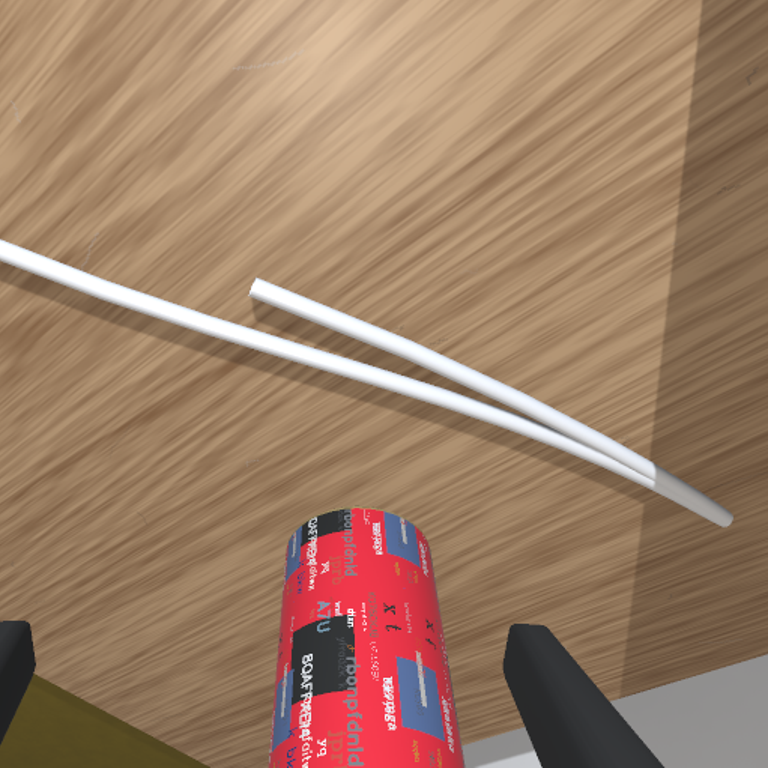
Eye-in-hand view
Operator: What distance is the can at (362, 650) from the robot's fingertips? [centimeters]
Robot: Around 11.0 cm
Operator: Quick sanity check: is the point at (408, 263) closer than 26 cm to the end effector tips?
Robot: Yes
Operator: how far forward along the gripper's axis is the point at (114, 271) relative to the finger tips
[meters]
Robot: Around 0.119 m
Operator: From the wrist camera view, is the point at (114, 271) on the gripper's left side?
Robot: Yes
